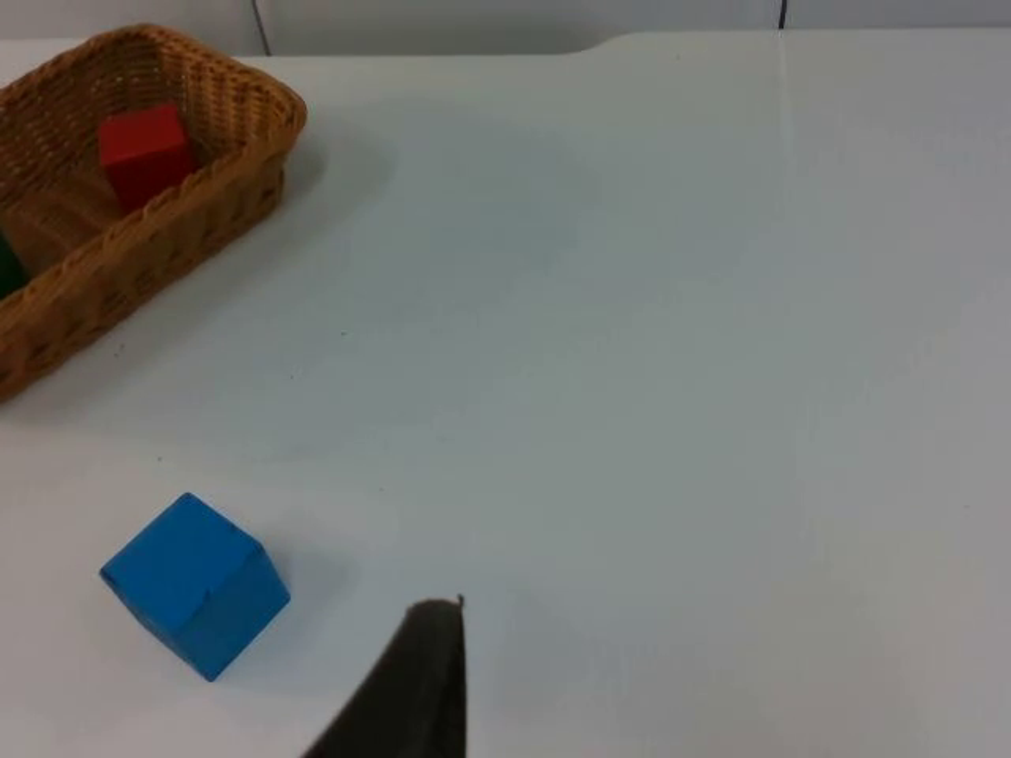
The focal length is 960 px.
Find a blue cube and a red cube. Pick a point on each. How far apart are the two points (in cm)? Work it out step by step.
Blue cube: pixel (195, 583), depth: about 39.2 cm
Red cube: pixel (147, 153), depth: about 56.8 cm
Offset in the image plane: about 23.5 cm
Depth offset = 56.8 - 39.2 = 17.6 cm
Straight-line distance = sqrt(offset in the image plane^2 + depth offset^2) = sqrt(23.5^2 + 17.6^2) = 29.4 cm
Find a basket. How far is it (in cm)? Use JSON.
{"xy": [176, 213], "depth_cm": 53.1}
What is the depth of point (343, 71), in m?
0.720
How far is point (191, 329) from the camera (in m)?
0.559
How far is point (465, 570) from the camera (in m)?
0.442
